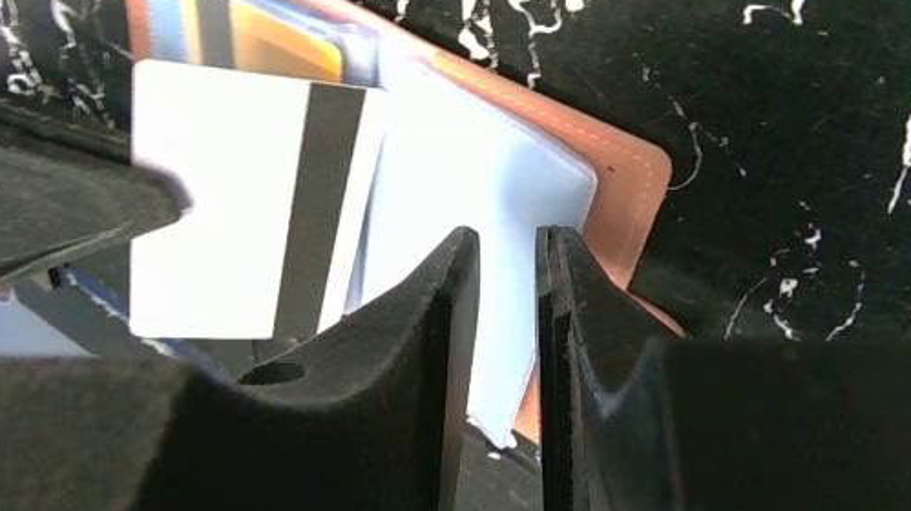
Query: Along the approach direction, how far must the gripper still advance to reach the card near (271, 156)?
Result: 2.6 cm
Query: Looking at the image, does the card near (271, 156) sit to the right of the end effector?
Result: No
